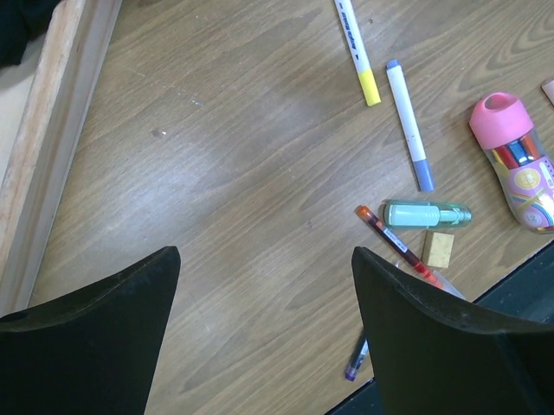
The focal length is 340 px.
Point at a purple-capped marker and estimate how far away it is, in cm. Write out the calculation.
Location: (395, 73)
Edge pixels: (391, 60), (428, 191)
Size in the image = sqrt((428 - 391)^2 + (191 - 60)^2) = 136 px
Real size ≈ 12.2 cm
Depth = focal length * real size / size in the image = 340 * 12.2 / 136 = 30.5 cm
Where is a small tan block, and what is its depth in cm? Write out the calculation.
Location: (437, 251)
Edge pixels: (435, 266), (440, 234)
Size in the image = sqrt((440 - 435)^2 + (266 - 234)^2) = 32 px
Real size ≈ 3.1 cm
Depth = focal length * real size / size in the image = 340 * 3.1 / 32 = 32.9 cm
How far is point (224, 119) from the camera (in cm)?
29.0
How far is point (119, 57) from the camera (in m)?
0.274
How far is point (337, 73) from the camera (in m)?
0.300
